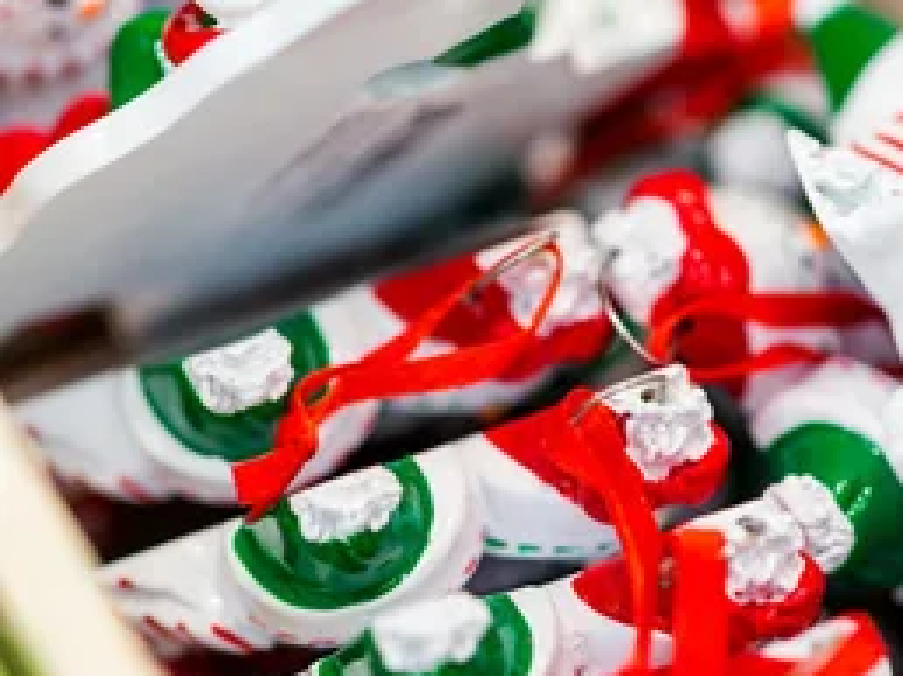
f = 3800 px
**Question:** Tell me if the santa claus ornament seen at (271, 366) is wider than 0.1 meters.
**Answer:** No.

